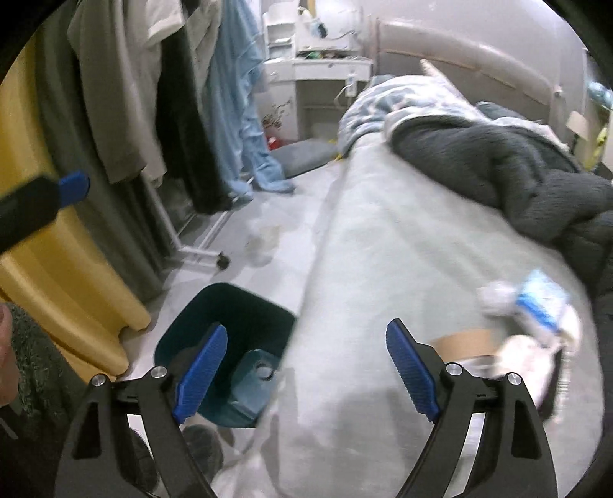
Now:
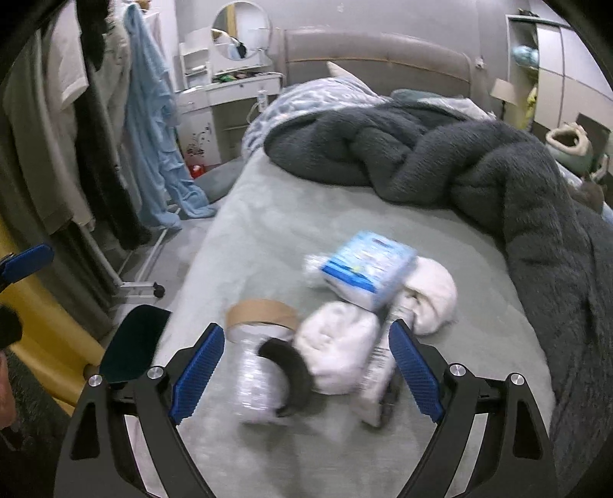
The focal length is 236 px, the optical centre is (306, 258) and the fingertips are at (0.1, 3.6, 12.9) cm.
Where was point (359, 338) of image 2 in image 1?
[545, 372]
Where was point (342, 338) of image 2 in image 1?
[536, 371]
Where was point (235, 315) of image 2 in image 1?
[458, 346]
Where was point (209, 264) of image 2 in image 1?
[361, 263]
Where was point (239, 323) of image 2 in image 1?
[468, 357]
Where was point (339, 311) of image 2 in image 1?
[531, 346]
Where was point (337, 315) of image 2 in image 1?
[531, 350]
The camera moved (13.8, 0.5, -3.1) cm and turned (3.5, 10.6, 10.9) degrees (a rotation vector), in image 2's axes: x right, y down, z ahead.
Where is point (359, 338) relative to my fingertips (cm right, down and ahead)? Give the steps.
In image 1: (545, 372)
Lens distortion: too large to triangulate
Estimated depth ≈ 14.7 cm
Right of the camera ≈ 3.5 cm
Down from the camera ≈ 5.3 cm
From the fingertips = (right, down, depth) − fingertips = (3.5, 5.3, 14.7) − (0.1, 3.6, 12.9) = (3.4, 1.7, 1.8) cm
Is that point where the fingertips would close? no
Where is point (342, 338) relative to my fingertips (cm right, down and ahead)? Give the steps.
In image 1: (536, 371)
Lens distortion: too large to triangulate
Estimated depth ≈ 15.1 cm
Right of the camera ≈ 2.5 cm
Down from the camera ≈ 5.4 cm
From the fingertips = (right, down, depth) − fingertips = (2.5, 5.4, 15.1) − (0.1, 3.6, 12.9) = (2.4, 1.8, 2.2) cm
Is that point where the fingertips would close? no
